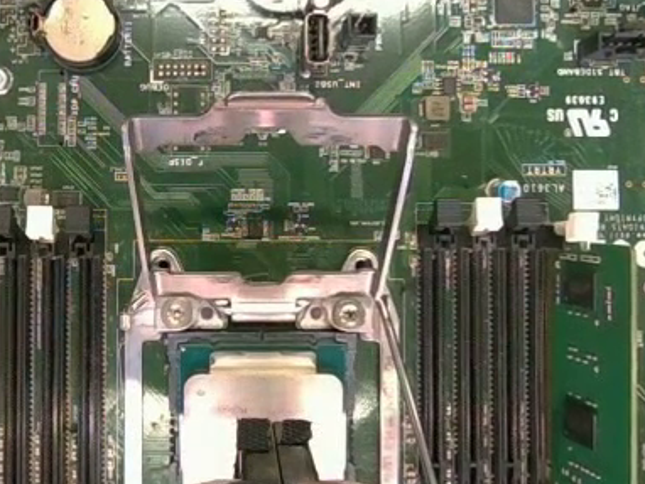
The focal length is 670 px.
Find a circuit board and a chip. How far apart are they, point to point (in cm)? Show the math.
Circuit board: at (581, 339), depth ≈ 16.7 cm
Chip: at (581, 415), depth ≈ 16.6 cm
Difference across the image ≈ 1.9 cm
Depth difference = 16.7 − 16.6 = 0.1 cm
Straight-line distance = √(difference across the image² + depth difference²) = √(1.9² + 0.1²) = 1.9 cm
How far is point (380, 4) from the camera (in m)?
0.19
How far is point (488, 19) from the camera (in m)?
0.19
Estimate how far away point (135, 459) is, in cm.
18.3
